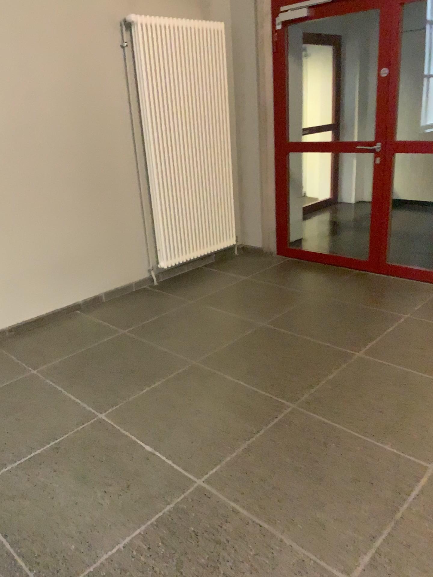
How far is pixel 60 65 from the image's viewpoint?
132 inches

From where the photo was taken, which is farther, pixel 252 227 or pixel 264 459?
pixel 252 227

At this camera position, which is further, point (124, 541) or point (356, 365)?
point (356, 365)

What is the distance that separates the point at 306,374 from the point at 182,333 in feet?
3.20

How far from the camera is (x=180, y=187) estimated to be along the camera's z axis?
4.24 m

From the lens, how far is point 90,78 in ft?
11.7

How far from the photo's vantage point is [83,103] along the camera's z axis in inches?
140

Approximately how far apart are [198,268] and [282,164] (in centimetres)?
129

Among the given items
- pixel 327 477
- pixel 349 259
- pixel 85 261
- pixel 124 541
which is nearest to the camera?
pixel 124 541

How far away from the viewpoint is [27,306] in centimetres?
355

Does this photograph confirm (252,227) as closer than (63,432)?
No

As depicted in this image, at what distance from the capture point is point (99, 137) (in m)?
3.70

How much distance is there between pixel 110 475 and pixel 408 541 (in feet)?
3.88

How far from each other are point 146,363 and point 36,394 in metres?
0.66

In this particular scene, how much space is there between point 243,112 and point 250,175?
0.59 metres

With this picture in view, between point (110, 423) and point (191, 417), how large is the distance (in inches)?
15.9

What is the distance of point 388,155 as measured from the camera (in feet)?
12.2

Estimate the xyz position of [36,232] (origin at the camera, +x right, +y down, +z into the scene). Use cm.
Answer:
(-130, -36, 347)

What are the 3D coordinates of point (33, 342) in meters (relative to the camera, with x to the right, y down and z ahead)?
(-1.26, 0.42, 3.32)

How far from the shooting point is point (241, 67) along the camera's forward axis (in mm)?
4430

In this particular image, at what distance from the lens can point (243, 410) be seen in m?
2.44

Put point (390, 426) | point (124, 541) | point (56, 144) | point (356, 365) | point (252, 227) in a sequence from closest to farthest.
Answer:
point (124, 541), point (390, 426), point (356, 365), point (56, 144), point (252, 227)

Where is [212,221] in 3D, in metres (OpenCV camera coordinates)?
(-0.03, -0.59, 4.63)
